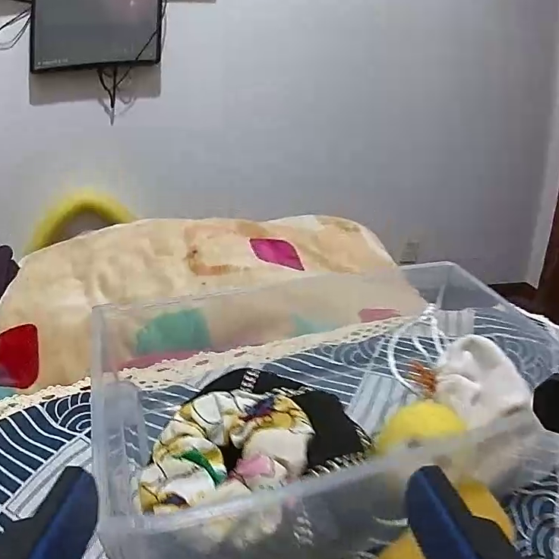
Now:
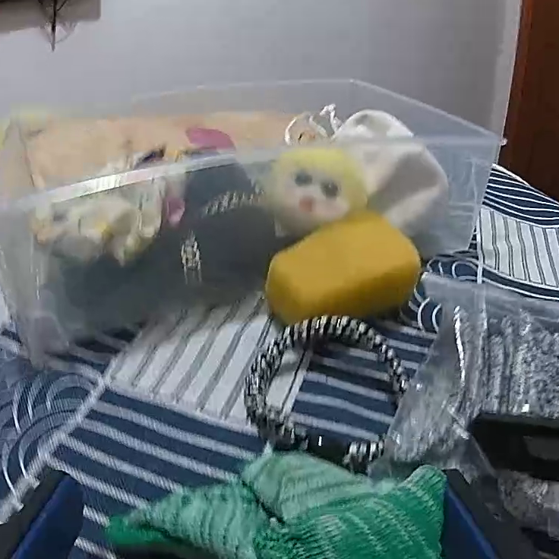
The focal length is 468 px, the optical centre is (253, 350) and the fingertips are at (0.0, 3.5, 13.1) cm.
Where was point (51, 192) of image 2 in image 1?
[180, 517]
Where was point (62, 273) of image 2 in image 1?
[180, 557]
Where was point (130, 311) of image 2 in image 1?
out of view
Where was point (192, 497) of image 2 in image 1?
out of view
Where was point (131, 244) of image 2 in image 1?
[250, 536]
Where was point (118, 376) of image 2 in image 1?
out of view
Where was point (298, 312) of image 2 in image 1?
out of view
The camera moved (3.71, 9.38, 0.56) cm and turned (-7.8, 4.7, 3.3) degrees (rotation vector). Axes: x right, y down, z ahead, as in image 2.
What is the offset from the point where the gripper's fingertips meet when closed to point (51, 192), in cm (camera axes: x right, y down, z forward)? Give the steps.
Same point in image 1: (180, 517)
Lens distortion: too large to triangulate
Depth: about 15.0 cm
Right of the camera: about -7.2 cm
Down from the camera: about -5.7 cm
From the fingertips = (right, down, depth) - fingertips = (-7.2, -5.7, 15.0) - (0.0, 3.5, 13.1) = (-7.2, -9.2, 1.9) cm
Between the fingers? no
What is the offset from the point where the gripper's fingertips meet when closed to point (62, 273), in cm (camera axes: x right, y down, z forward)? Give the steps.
Same point in image 1: (180, 557)
Lens distortion: too large to triangulate
Depth: about 17.5 cm
Right of the camera: about -7.6 cm
Down from the camera: about -3.1 cm
From the fingertips = (right, down, depth) - fingertips = (-7.6, -3.1, 17.5) - (0.0, 3.5, 13.1) = (-7.6, -6.6, 4.4) cm
Between the fingers? no
